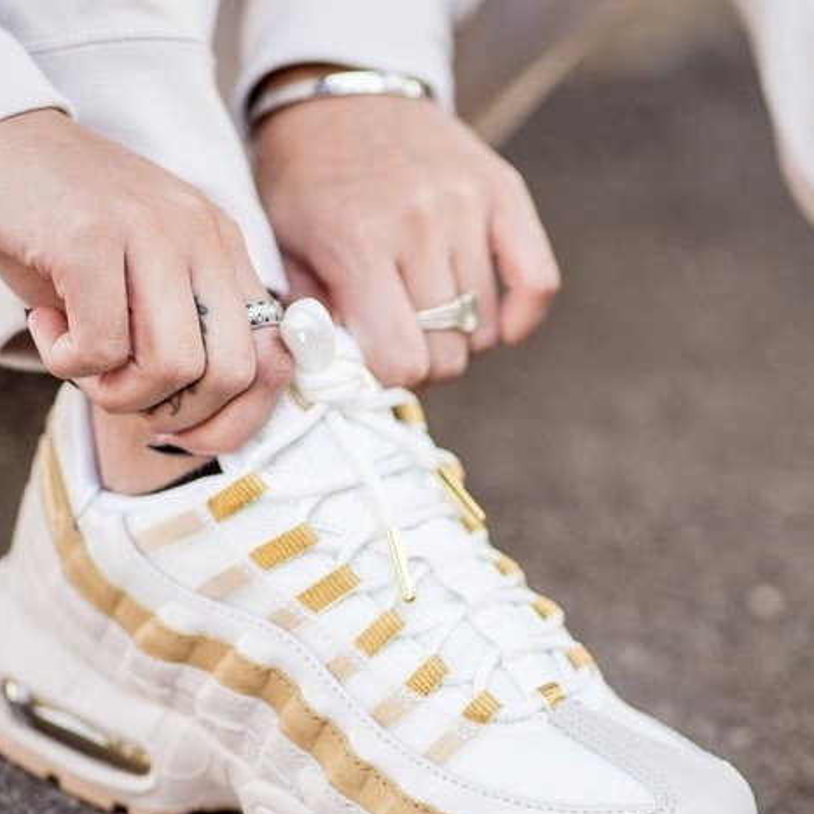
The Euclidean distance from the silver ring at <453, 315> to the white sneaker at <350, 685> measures 5.9in.
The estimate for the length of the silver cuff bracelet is 2.4in.
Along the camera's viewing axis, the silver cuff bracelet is 29.3in out.
